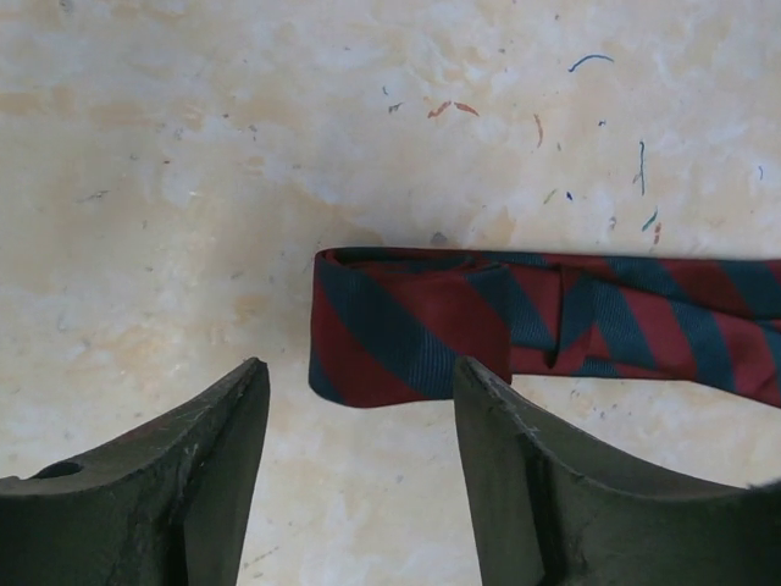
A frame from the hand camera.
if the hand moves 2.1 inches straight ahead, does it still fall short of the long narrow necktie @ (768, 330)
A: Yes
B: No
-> A
